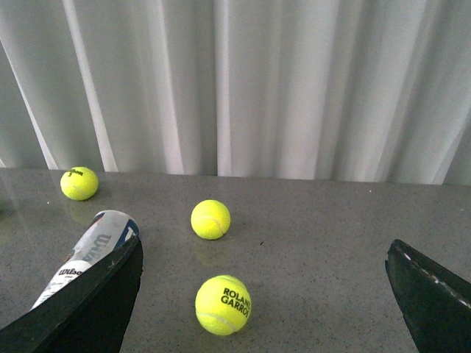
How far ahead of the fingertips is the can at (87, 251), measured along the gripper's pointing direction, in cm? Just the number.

21.1

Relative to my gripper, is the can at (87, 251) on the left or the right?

left

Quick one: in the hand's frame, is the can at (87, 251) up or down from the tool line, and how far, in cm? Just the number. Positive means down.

20.6

